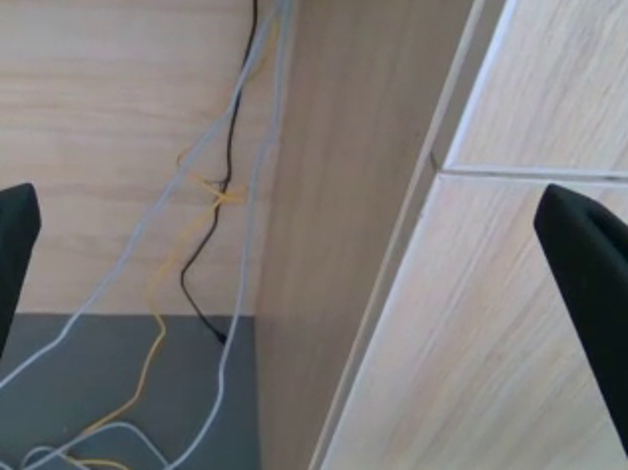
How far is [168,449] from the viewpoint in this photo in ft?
3.435

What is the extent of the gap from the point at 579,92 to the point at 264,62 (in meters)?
0.591

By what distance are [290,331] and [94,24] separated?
17.07 inches

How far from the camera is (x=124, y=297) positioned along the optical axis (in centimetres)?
115.4

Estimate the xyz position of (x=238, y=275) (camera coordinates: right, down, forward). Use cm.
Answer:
(-12.7, 7.2, 113.1)

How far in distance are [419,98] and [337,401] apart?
10.35 inches

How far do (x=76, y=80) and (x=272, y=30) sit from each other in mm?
259

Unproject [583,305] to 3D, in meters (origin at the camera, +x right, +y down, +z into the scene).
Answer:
(0.044, 0.012, 0.119)

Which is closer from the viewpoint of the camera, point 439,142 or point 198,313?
point 439,142

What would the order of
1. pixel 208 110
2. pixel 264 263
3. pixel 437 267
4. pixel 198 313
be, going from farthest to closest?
pixel 198 313 → pixel 264 263 → pixel 208 110 → pixel 437 267

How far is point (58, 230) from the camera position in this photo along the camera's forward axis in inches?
40.66

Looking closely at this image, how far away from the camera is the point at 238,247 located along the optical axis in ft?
3.544

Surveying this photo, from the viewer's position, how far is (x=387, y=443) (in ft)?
1.793

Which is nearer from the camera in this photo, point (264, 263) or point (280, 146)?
point (280, 146)

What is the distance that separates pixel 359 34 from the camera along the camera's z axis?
0.509 meters

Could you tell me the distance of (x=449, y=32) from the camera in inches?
12.91

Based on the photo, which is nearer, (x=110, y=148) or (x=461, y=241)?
(x=461, y=241)

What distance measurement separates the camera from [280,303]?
88.6 centimetres

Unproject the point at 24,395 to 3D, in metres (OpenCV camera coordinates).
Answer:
(-0.470, 0.264, 1.067)

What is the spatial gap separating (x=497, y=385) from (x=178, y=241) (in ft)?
2.239

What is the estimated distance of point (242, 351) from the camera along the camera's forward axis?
1167 millimetres

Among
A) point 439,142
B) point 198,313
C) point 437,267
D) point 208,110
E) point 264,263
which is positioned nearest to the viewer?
point 439,142

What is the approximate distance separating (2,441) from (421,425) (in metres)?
0.769
